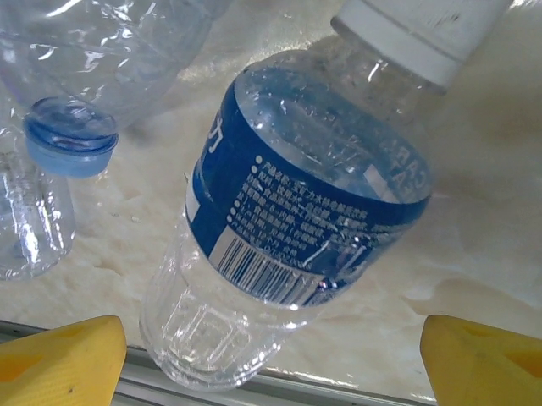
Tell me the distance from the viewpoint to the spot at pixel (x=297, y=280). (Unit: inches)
3.5 inches
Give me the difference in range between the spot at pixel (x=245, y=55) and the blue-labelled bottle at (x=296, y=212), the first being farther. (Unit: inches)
1.9 inches
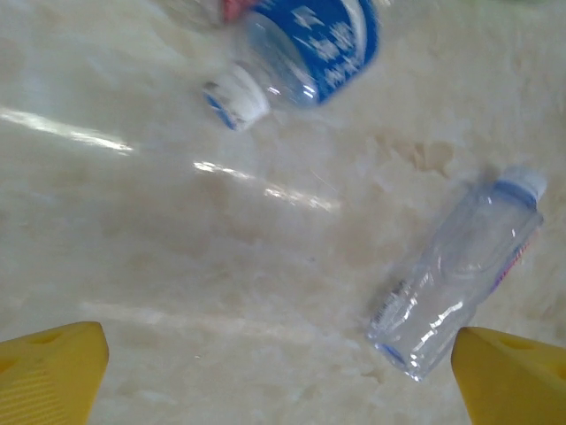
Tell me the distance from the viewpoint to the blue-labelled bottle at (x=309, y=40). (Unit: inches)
6.4 inches
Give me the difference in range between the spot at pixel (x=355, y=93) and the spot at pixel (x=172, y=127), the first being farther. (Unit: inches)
1.3 inches
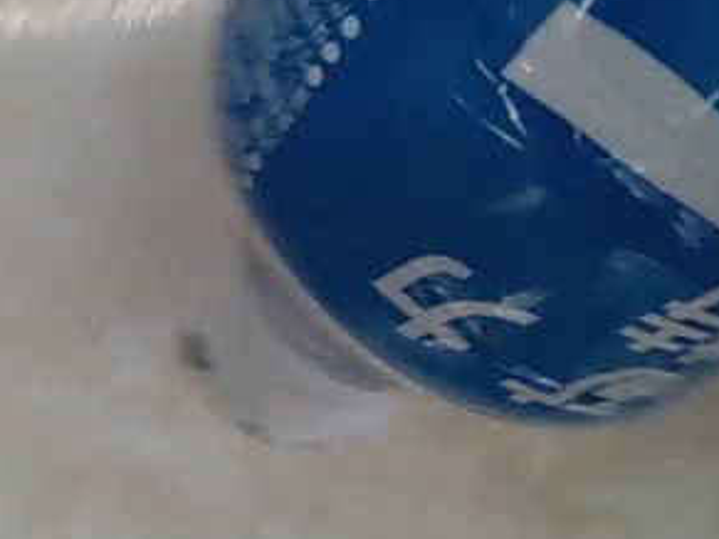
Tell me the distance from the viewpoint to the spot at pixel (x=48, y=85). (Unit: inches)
6.0 inches
